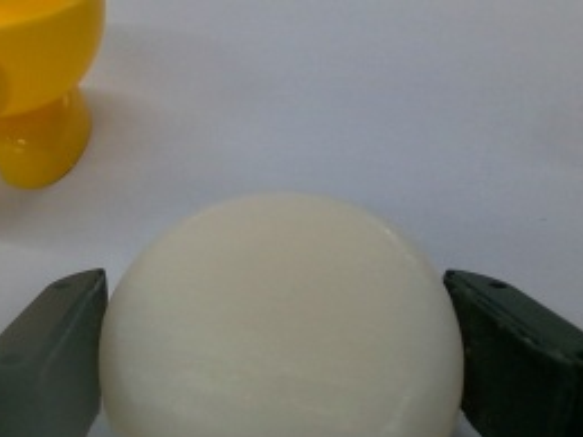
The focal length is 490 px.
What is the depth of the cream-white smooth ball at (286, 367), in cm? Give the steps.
Physical span ≈ 5.5 cm
Edges: (102, 367), (460, 367)
Span in pixels = 460 - 102 = 358 px
Depth = focal length × physical span / span in pixels = 490 × 5.5 / 358 = 7.5 cm
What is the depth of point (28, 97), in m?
0.137
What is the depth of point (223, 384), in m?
0.069
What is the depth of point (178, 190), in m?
0.158
